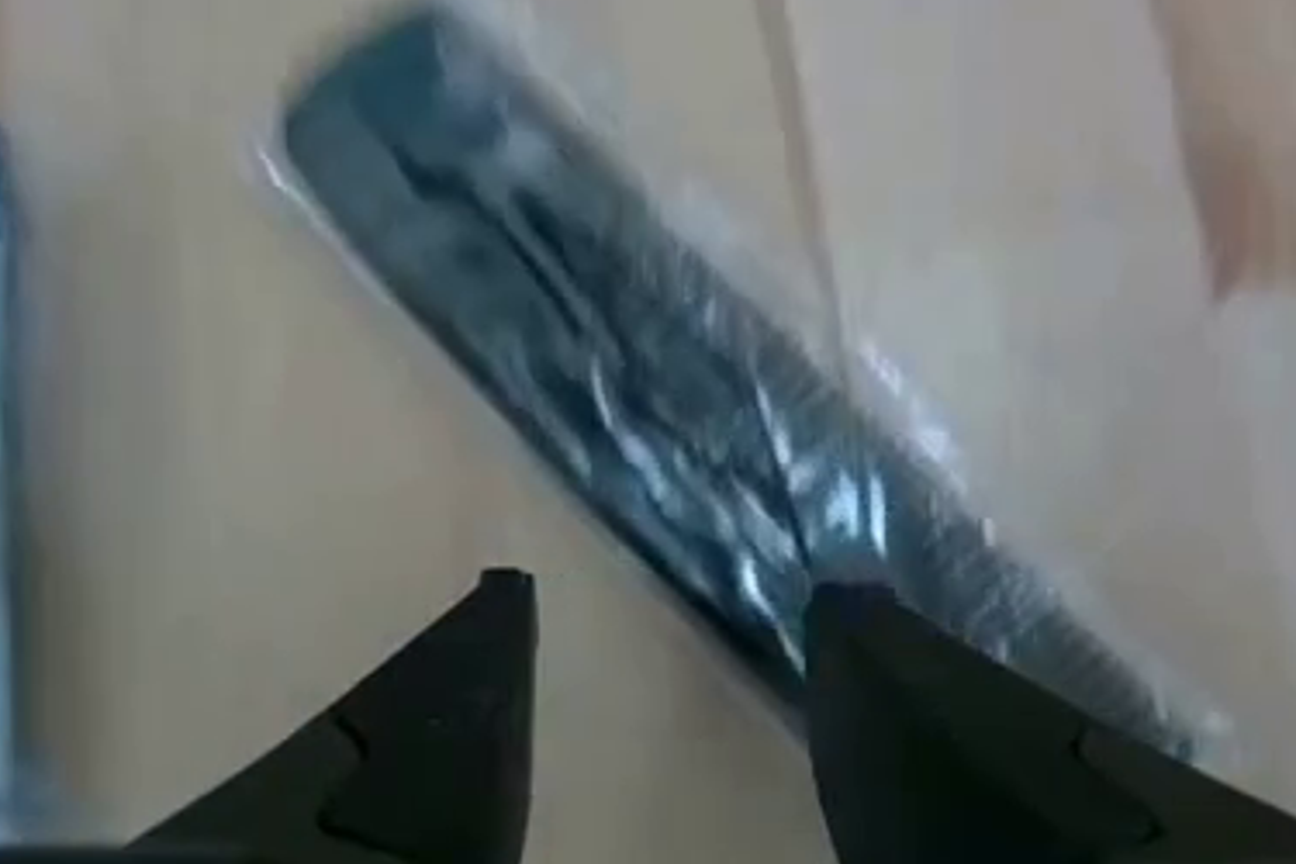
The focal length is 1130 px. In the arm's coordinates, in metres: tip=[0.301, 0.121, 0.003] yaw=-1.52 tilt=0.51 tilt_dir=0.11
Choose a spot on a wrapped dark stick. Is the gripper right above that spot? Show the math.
Wrapped dark stick: at (720, 495)
Going straight down, the gripper lands at: (663, 615)
Error right in the picture ≈ 0.007 m
Error up in the picture ≈ 0.014 m
Picture right, in the arm's axes = (cos(yaw), sin(yaw)) = (cos(-1.52), sin(-1.52)) = (0.051, -0.999)
Picture up, in the arm's axes = (-sin(yaw), cos(yaw)) = (0.999, 0.051)
Move = error right · picture right + error up · picture up = 0.007 · (0.051, -0.999) + 0.014 · (0.999, 0.051) = (0.014, -0.006) m
Target = tip + move = (0.301, 0.121) + (0.014, -0.006) = (0.315, 0.115) m
Distance to move = √(0.014² + (-0.006)²) = 0.015 m
Lined up (within 0.02 m)? 0.015 < 0.02, so yes
